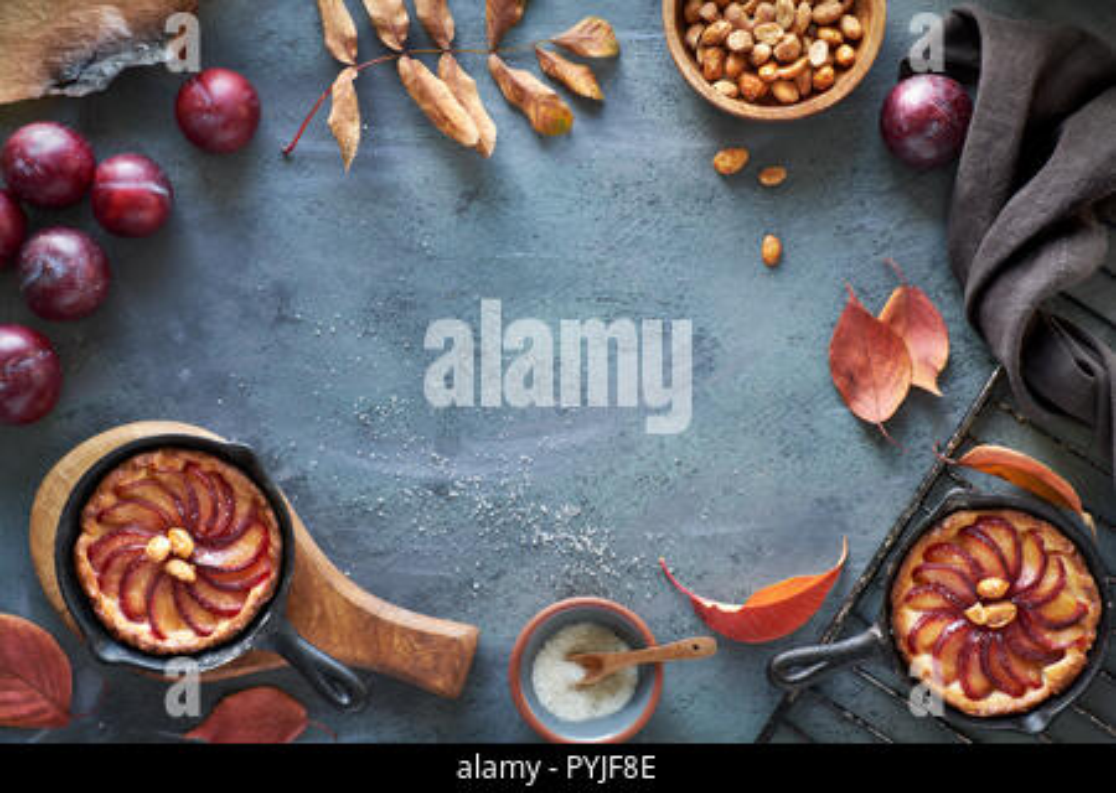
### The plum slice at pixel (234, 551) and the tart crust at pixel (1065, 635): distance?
About 46.0 cm, straight-line.

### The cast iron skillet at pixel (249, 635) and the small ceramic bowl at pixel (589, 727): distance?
About 19.8 cm, straight-line.

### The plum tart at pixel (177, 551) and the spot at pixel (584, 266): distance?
About 28.3 cm, straight-line.

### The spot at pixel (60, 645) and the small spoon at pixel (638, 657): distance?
About 33.5 cm, straight-line.

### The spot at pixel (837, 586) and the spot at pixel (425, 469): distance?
About 24.9 cm, straight-line.

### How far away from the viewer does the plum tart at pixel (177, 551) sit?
Looks like 94.2 cm.

